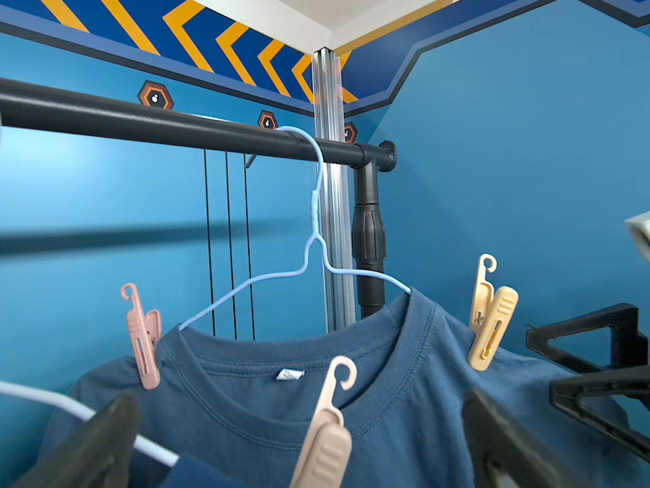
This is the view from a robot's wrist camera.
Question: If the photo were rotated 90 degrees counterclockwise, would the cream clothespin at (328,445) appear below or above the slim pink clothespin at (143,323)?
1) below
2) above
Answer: 2) above

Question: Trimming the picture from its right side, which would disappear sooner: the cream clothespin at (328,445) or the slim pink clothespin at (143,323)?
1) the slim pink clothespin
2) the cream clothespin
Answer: 2) the cream clothespin

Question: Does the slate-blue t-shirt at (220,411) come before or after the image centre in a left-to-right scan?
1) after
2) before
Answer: 2) before

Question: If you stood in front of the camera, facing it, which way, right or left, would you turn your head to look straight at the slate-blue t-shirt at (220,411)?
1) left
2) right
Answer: 2) right

